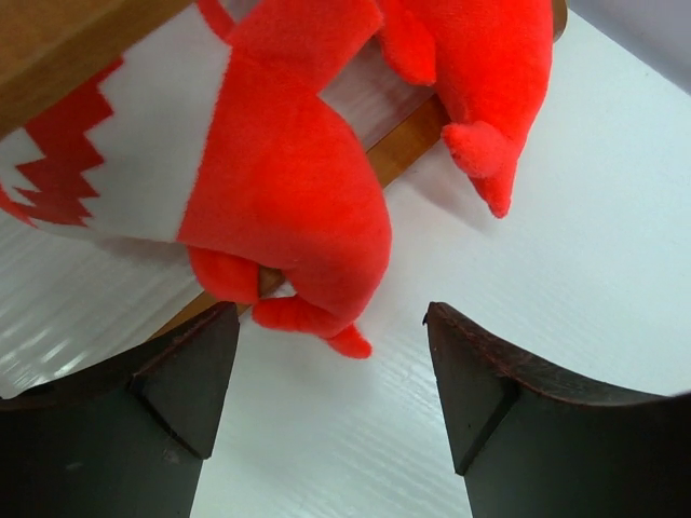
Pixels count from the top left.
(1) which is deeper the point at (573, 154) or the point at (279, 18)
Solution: the point at (573, 154)
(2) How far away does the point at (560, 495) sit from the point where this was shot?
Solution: 6cm
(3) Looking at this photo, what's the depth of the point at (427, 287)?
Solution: 23cm
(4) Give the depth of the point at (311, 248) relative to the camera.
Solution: 15cm
